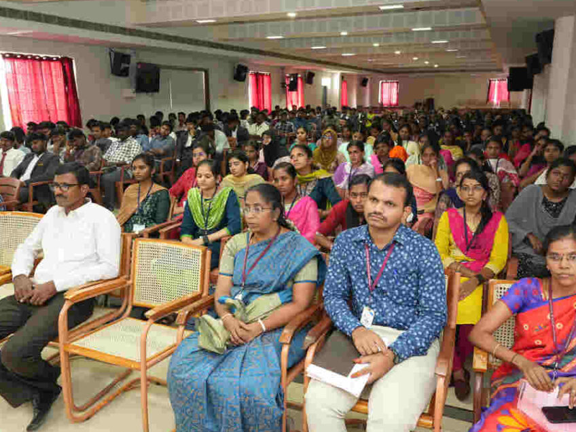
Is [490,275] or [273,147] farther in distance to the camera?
[273,147]

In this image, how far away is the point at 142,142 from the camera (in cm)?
799

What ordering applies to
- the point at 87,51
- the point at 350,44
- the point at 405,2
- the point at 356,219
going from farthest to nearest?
the point at 350,44 → the point at 87,51 → the point at 405,2 → the point at 356,219

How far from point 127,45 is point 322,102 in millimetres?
12952

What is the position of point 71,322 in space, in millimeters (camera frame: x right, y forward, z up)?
(-1099, 2474, -543)

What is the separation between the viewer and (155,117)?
31.1ft

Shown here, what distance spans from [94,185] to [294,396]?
14.0 ft

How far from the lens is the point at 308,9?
737 centimetres

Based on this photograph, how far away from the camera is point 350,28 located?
958 cm

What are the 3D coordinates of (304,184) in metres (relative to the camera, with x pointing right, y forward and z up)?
(0.13, 3.91, 0.25)

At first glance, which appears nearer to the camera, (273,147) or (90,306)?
(90,306)

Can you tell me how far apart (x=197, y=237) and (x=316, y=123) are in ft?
29.9

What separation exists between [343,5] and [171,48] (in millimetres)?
4790

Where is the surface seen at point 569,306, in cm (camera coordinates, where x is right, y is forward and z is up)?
(102, 179, -33)

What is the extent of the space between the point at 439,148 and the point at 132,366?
14.7 ft

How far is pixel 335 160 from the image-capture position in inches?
232

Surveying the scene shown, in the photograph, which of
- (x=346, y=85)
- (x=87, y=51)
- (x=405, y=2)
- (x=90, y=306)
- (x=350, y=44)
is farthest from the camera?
(x=346, y=85)

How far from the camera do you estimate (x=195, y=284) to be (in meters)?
2.50

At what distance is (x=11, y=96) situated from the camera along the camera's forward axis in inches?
339

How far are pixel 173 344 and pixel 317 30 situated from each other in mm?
8741

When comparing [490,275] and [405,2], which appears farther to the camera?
[405,2]

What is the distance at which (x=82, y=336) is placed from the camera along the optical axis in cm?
236

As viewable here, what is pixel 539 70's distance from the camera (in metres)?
10.3
